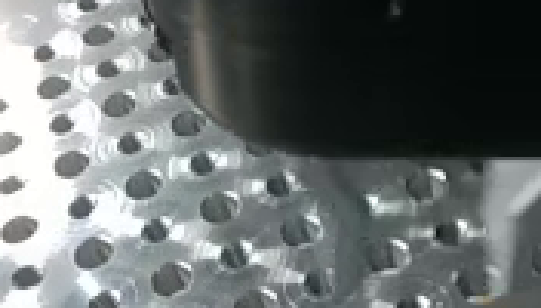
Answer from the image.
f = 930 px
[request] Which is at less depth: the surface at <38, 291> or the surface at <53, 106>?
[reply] the surface at <38, 291>
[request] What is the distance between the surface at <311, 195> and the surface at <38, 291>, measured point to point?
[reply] 61 millimetres
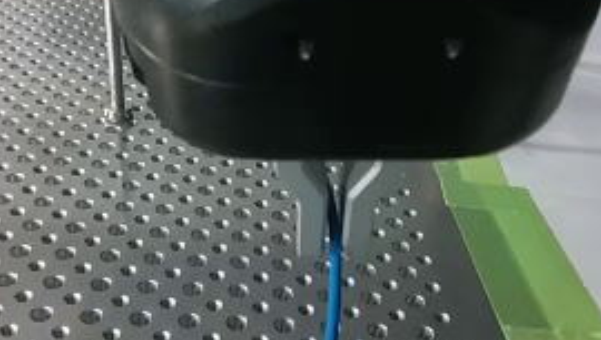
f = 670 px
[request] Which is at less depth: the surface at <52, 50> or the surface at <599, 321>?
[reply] the surface at <599, 321>
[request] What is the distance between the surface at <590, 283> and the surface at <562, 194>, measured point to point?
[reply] 84 millimetres
